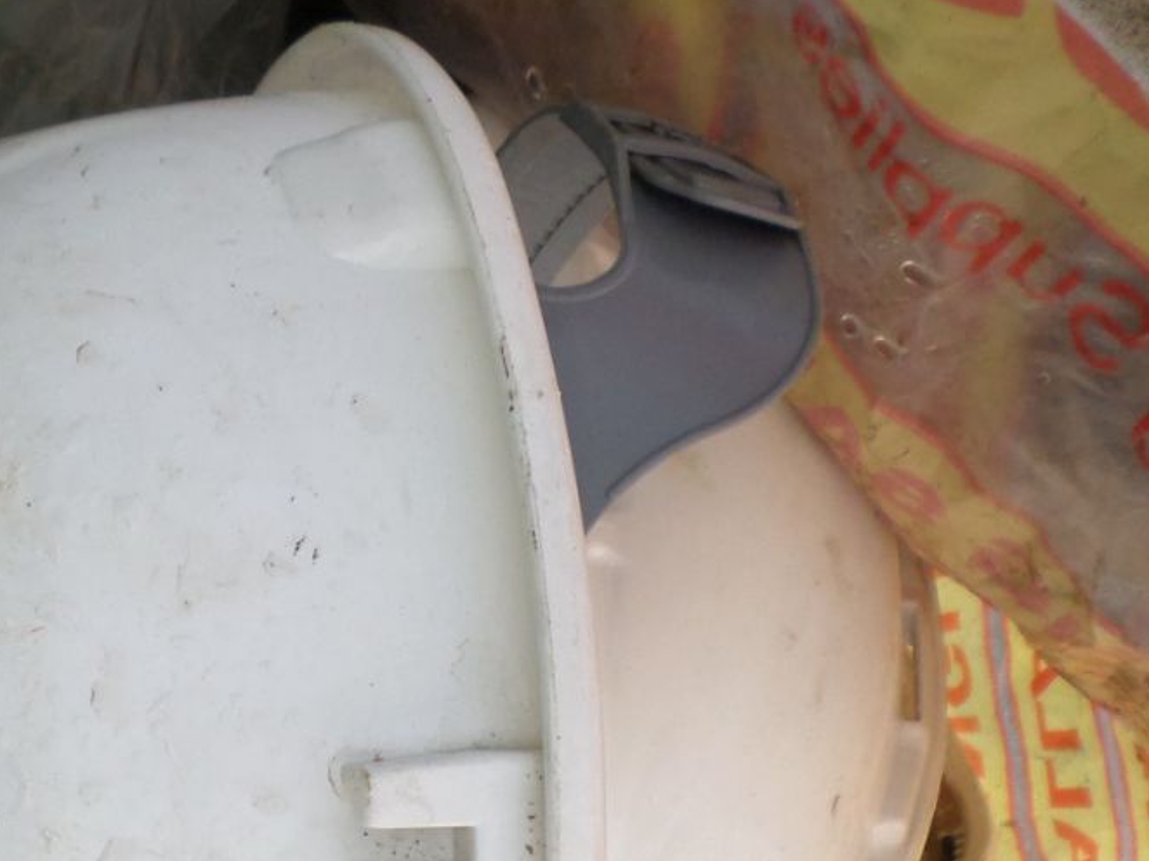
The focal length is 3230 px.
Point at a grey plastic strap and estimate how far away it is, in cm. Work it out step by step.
Location: (658, 289)
Edge pixels: (611, 111), (691, 438)
Span in the image = sqrt((691 - 611)^2 + (438 - 111)^2) = 337 px
Real span: about 6.3 cm
Depth = focal length * real span / span in the image = 3230 * 6.3 / 337 = 60.4 cm
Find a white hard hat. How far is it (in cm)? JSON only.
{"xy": [242, 788], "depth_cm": 55.5}
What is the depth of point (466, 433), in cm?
56.5
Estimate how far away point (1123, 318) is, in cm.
71.3
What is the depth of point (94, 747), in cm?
55.8
